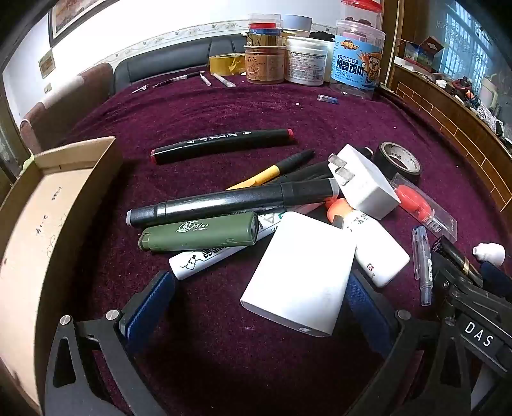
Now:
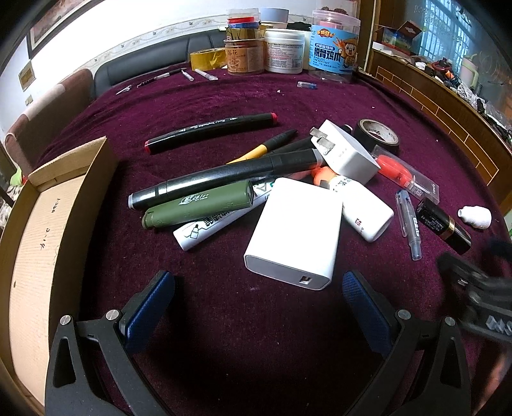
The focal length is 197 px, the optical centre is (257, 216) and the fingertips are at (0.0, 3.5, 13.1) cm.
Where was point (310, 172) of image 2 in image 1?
[324, 203]
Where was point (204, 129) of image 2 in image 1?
[215, 142]
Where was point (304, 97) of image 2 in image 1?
[324, 113]
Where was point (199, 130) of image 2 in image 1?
[209, 143]
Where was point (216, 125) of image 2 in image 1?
[227, 139]
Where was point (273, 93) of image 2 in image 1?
[291, 106]
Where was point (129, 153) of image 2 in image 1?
[136, 160]
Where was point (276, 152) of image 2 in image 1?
[288, 177]
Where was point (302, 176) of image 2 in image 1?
[315, 207]
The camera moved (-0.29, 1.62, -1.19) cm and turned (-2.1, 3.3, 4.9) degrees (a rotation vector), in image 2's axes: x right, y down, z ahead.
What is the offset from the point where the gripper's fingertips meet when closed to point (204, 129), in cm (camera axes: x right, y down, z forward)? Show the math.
Match in image 1: (215, 142)
Lens distortion: small
Without the rotation = (215, 142) rotated by (2.1, -3.3, -4.9) degrees = (196, 137)
Shift in x = 196 - 204 = -8 px, too small to triangulate
Estimated depth ~ 18.3 cm
Right of the camera ~ -5.3 cm
Down from the camera ~ -8.9 cm
From the fingertips = (right, down, depth) - fingertips = (-5.3, -8.9, 18.3) - (0.0, 3.5, 13.1) = (-5.3, -12.4, 5.2) cm
Between the fingers? no
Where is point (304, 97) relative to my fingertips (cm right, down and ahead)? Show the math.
Match in image 1: (324, 113)
Lens distortion: too large to triangulate
Estimated depth ~ 25.6 cm
Right of the camera ~ 7.3 cm
Down from the camera ~ -18.2 cm
From the fingertips = (right, down, depth) - fingertips = (7.3, -18.2, 25.6) - (0.0, 3.5, 13.1) = (7.3, -21.7, 12.5) cm
Between the fingers? no
